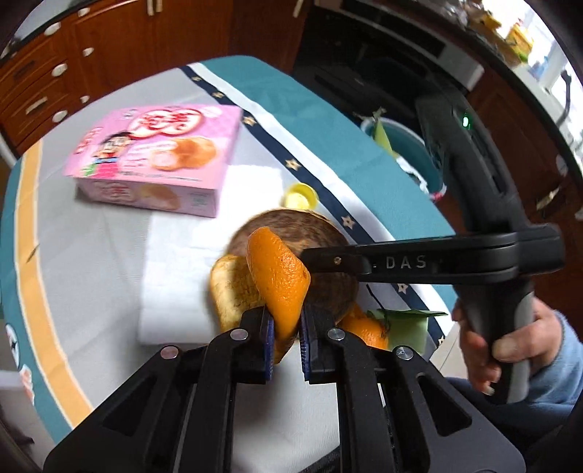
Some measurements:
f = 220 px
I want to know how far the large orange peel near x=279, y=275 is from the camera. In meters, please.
Its depth is about 0.094 meters.
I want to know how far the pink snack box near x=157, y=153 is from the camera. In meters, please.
Its depth is about 0.160 meters.
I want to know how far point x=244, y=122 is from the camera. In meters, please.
Its depth is about 0.263 meters.
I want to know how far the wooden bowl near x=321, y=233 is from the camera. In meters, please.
Its depth is about 0.165 meters.
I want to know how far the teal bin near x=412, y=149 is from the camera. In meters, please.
Its depth is about 0.474 meters.
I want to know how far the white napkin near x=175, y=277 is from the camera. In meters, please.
Its depth is about 0.167 meters.
